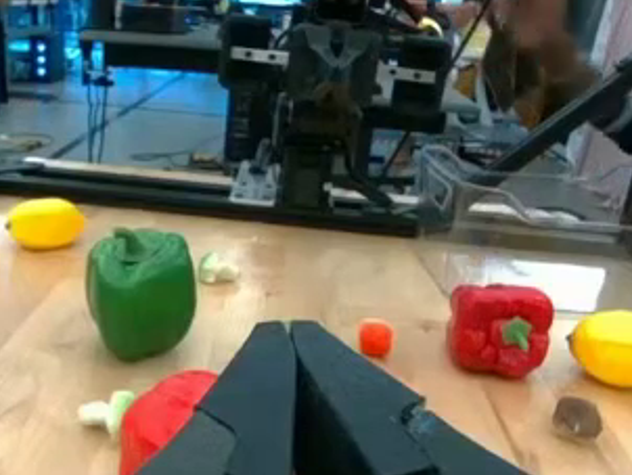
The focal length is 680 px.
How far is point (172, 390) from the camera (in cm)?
31.6
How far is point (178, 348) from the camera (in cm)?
48.4
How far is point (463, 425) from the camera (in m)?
0.421
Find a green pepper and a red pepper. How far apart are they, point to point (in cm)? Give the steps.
Green pepper: at (141, 268), depth ≈ 43.9 cm
Red pepper: at (499, 312), depth ≈ 46.8 cm
Offset in the image plane ≈ 24.6 cm
Depth offset = 46.8 − 43.9 = 2.9 cm
Total distance = √(offset in the image plane² + depth offset²) = √(24.6² + 2.9²) = 24.8 cm
